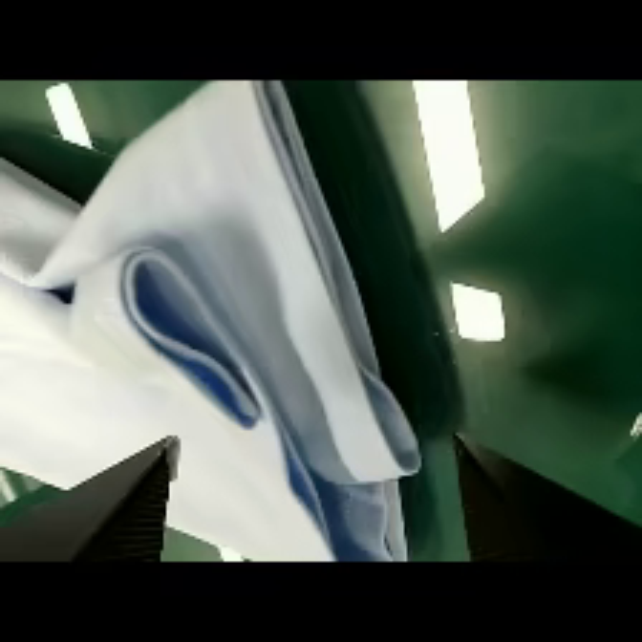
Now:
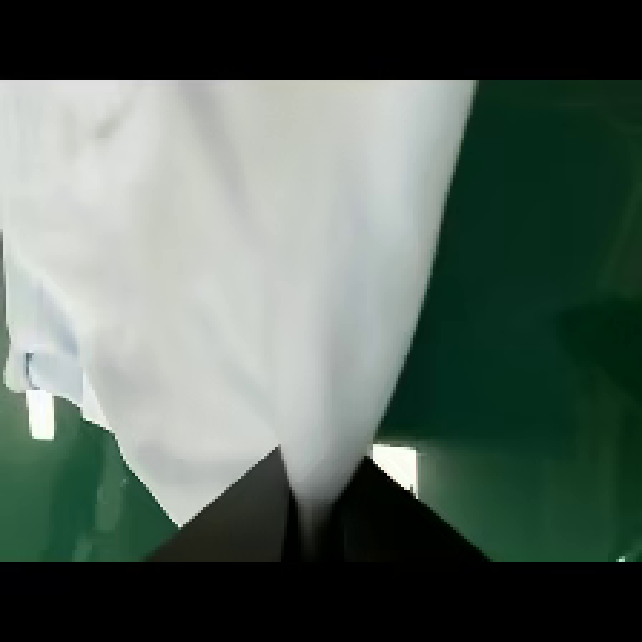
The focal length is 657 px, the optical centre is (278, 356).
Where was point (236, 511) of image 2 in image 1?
on the gripper
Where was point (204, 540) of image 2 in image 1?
on the gripper
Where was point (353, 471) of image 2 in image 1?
on the gripper
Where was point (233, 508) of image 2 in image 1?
on the gripper
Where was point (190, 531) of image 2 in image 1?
on the gripper
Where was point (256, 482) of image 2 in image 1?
on the gripper
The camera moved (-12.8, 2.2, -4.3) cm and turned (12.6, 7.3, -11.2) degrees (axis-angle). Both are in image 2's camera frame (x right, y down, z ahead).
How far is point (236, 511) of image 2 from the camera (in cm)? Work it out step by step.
In image 1: it moves with the camera, so can't triangulate
Estimated depth ≈ 12.1 cm
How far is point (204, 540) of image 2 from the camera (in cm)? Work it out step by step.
In image 1: it moves with the camera, so can't triangulate
Estimated depth ≈ 10.9 cm
